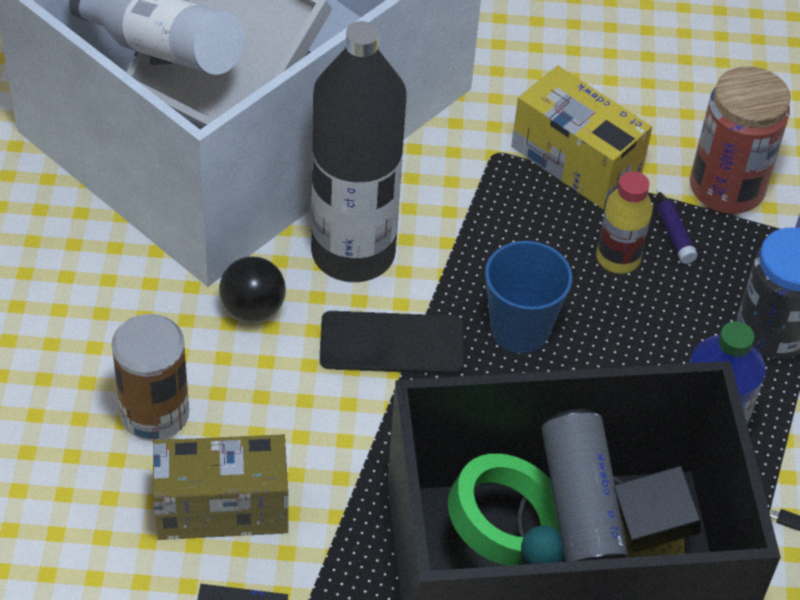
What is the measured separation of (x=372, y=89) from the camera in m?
1.74

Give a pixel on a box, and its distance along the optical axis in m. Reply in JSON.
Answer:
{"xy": [579, 134], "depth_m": 1.968}

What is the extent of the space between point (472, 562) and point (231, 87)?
536 millimetres

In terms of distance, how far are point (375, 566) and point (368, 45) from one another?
1.557 feet

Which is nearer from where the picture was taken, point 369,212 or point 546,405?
point 546,405

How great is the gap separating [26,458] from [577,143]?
0.65 m

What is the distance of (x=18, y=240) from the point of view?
6.400 feet

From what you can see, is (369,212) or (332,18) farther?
(332,18)

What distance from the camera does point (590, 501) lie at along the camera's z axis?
159.9 centimetres

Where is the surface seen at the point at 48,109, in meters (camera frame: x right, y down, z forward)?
(-0.362, -0.196, 1.952)

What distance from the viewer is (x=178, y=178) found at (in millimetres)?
1828

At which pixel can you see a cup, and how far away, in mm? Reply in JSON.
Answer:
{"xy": [528, 286], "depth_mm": 1902}

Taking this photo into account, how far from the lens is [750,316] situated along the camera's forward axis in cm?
187.0

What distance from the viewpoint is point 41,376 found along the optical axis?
1.85m

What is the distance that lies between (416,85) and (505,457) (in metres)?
0.48

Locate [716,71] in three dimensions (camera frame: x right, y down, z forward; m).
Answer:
(0.359, -0.259, 2.146)

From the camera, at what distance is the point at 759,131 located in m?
1.91

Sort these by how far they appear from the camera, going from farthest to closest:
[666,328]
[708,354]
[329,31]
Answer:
1. [329,31]
2. [666,328]
3. [708,354]

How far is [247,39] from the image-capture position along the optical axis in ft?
6.26
